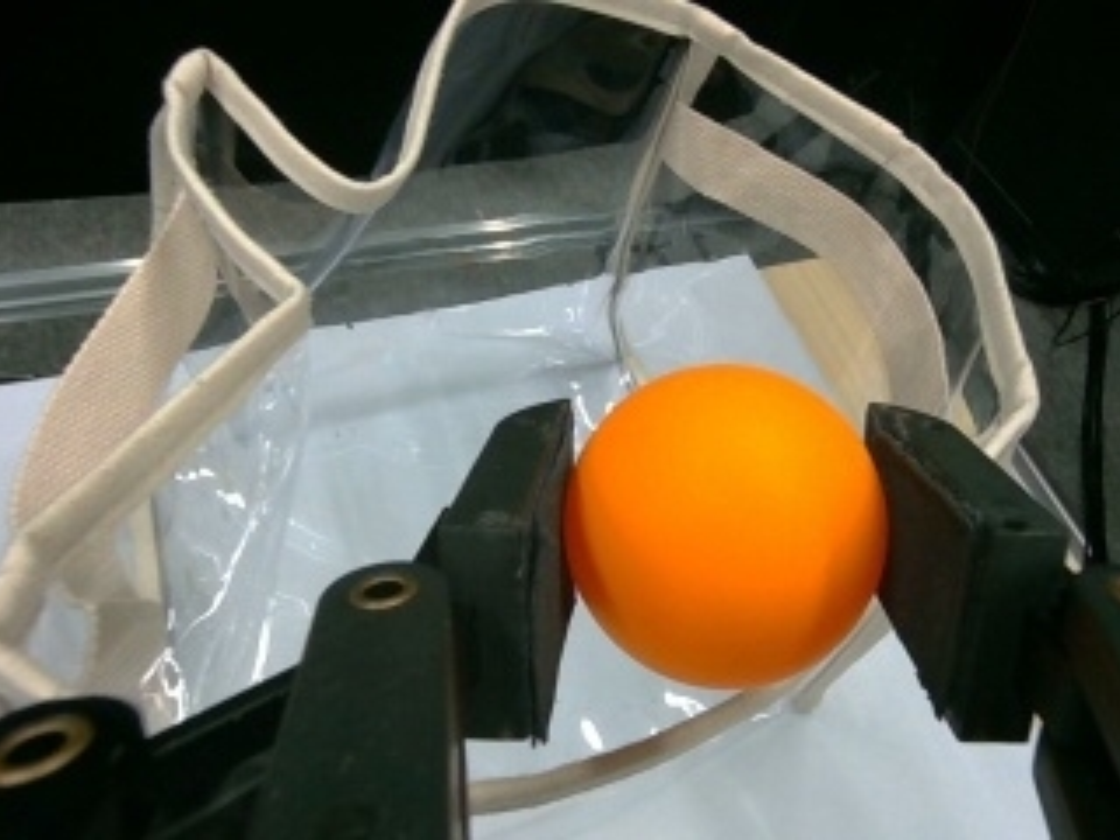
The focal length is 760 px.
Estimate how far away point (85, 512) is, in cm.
12.6
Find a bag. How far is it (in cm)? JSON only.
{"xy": [638, 211], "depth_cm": 31.4}
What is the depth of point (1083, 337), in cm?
147.2
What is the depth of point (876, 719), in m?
0.339
